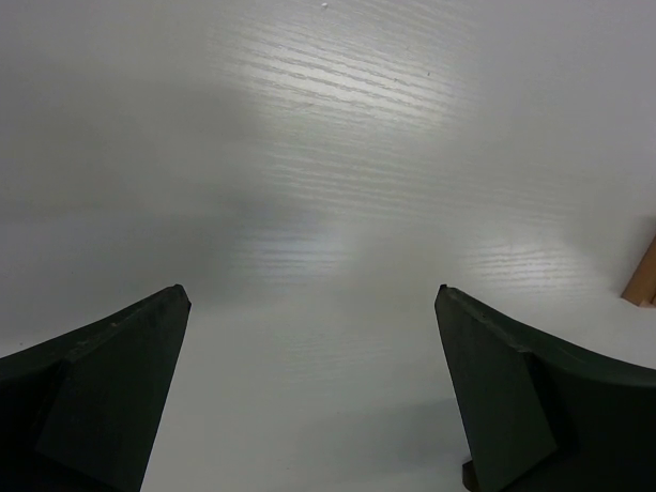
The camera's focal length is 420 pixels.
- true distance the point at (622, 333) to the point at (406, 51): 12 inches
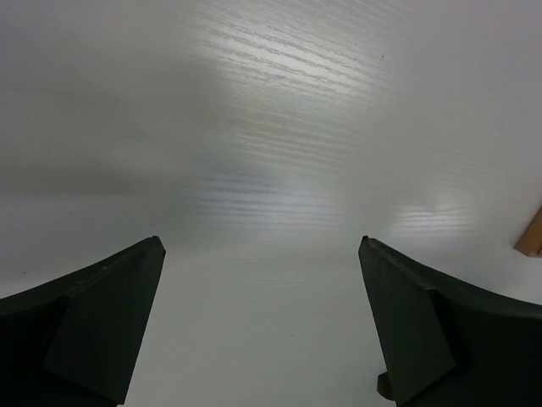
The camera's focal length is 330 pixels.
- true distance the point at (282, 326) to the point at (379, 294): 6 inches
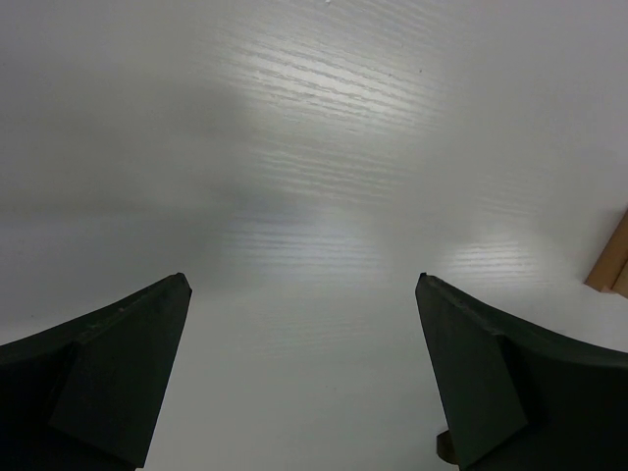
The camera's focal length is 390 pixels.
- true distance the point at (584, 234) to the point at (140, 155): 12 inches
